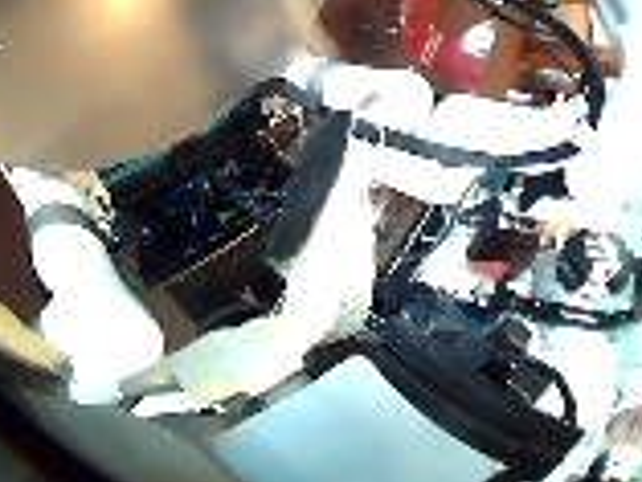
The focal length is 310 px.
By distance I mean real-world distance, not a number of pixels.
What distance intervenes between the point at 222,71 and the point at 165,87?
87mm

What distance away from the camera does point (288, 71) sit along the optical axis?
0.489m

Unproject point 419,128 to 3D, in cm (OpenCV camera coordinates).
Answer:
(11.5, -12.5, 35.5)

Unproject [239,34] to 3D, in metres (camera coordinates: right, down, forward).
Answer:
(-0.133, -0.267, 0.390)

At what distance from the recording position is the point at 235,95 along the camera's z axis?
45.2cm

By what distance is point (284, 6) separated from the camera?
1.319 feet

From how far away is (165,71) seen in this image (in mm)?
362

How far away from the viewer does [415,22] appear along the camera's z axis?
1.264m

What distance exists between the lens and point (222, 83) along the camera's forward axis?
0.425m

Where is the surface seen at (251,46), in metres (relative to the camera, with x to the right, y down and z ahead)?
(-0.118, -0.264, 0.416)

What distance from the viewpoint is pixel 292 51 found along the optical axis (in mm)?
469

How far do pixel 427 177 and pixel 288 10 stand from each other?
33.8 centimetres

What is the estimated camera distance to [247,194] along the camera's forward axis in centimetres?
44.9

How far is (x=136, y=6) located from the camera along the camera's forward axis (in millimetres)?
285
